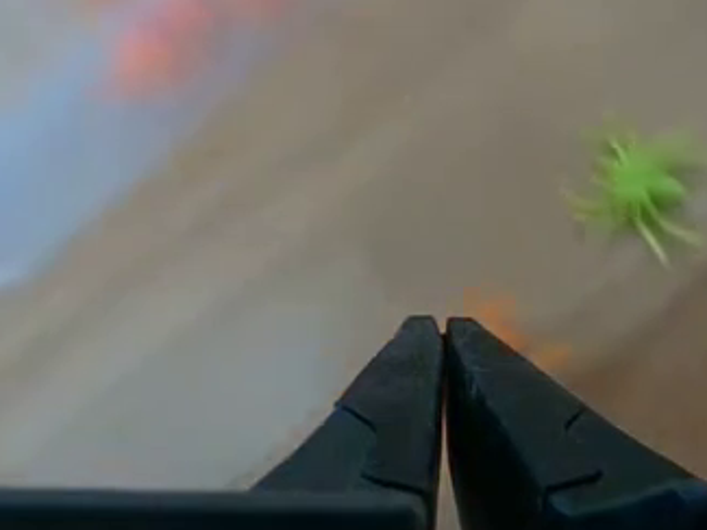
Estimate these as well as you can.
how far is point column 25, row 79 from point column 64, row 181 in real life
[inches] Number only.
1.3
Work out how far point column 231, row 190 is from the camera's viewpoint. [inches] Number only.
7.2
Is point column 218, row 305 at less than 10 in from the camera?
yes
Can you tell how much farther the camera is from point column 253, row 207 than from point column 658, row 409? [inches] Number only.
1.0
